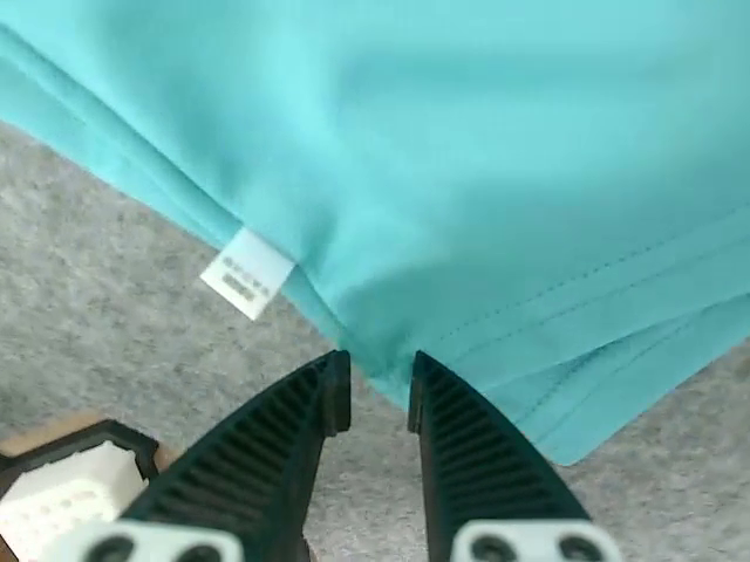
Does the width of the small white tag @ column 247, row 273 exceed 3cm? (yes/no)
no

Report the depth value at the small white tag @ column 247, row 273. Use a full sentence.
The depth of the small white tag @ column 247, row 273 is 4.9in.

